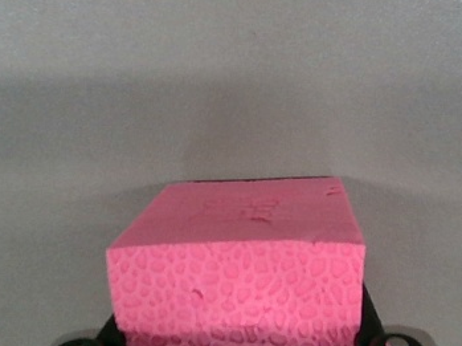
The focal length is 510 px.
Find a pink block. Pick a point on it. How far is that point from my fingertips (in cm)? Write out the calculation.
Where the fingertips would meet: at (249, 297), depth ~ 16.4 cm
Pink block: at (237, 275), depth ~ 11.9 cm
Ahead = object depth - fingertip depth = 11.9 - 16.4 = -4.5 cm
Right of the fingertips ~ 0.0 cm
Down from the fingertips ~ -2.2 cm
Distance = sqrt(ahead**2 + right**2 + down**2) = sqrt((-4.5)**2 + 0.0**2 + (-2.2)**2) = 5.0 cm
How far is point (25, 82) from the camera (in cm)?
18.1
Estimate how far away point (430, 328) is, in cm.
19.0
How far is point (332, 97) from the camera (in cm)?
17.9
